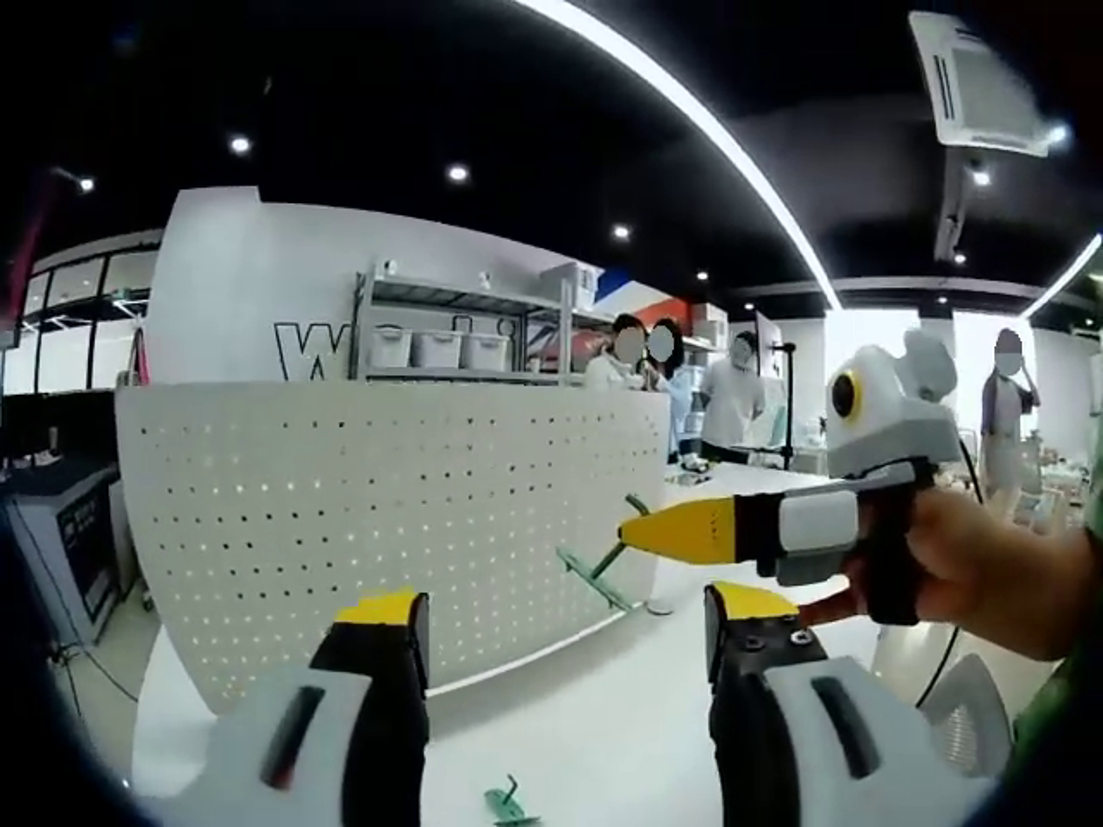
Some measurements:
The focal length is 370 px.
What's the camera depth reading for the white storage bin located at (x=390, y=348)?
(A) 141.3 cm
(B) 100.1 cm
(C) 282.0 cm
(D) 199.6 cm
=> D
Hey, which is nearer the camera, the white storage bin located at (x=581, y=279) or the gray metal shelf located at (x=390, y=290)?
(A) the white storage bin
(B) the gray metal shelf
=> B
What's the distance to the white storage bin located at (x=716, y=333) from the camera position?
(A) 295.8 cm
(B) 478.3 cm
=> B
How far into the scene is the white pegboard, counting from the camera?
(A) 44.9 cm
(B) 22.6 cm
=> B
